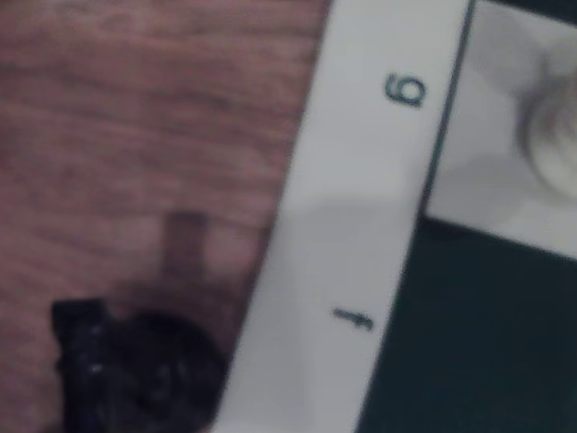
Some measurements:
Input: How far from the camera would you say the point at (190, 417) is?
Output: Around 14.7 cm
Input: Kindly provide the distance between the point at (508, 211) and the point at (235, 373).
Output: Around 5.0 cm
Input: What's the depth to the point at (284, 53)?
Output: Around 16.2 cm
